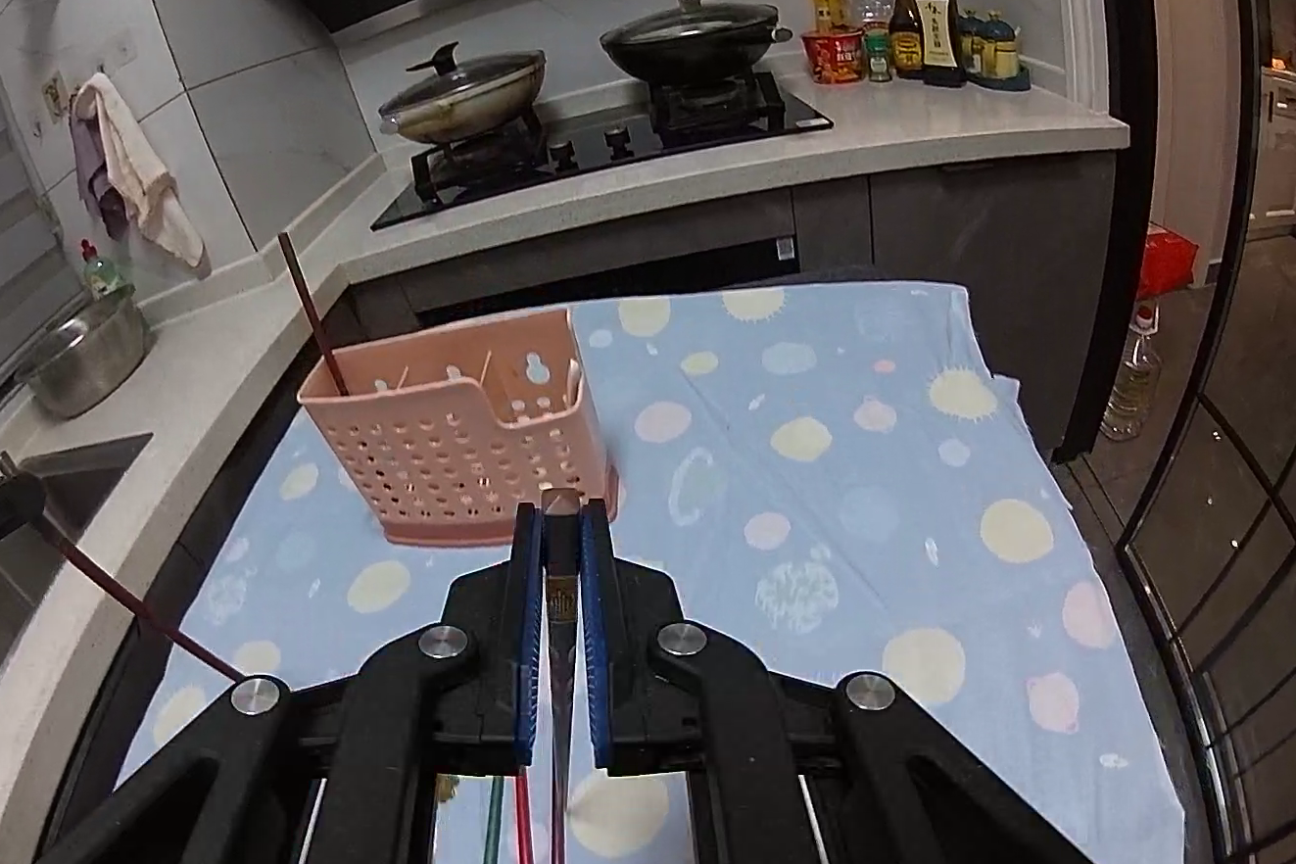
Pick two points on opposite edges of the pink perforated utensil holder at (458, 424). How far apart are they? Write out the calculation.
True size ≈ 15.8 cm
Edge pixels: (434, 329), (480, 544)
Size in the image = √((480 - 434)² + (544 - 329)²) = 220 px
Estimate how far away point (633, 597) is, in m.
0.09
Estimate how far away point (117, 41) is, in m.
0.66
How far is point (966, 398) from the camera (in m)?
0.40
